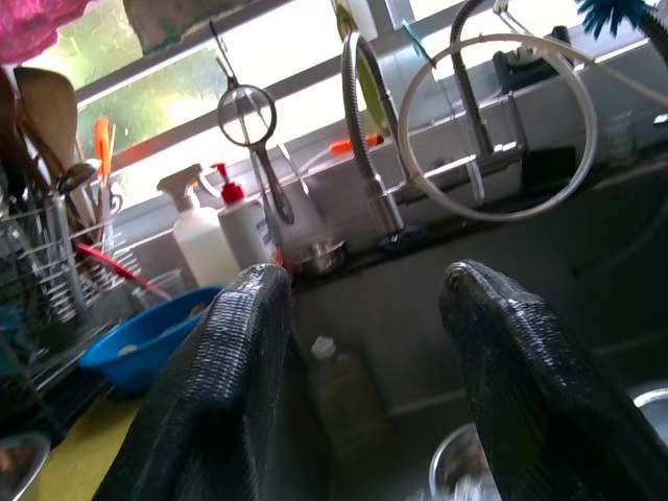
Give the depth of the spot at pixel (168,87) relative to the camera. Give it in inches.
About 24.4 in from the camera.
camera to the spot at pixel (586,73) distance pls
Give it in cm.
Roughly 54.0 cm from the viewpoint.
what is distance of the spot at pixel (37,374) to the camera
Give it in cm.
I'd say 48.5 cm.
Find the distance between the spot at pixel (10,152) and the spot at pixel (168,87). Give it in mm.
roughly 226 mm
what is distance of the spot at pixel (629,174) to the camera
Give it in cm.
I'd estimate 50.1 cm.
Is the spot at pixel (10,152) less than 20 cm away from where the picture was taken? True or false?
false
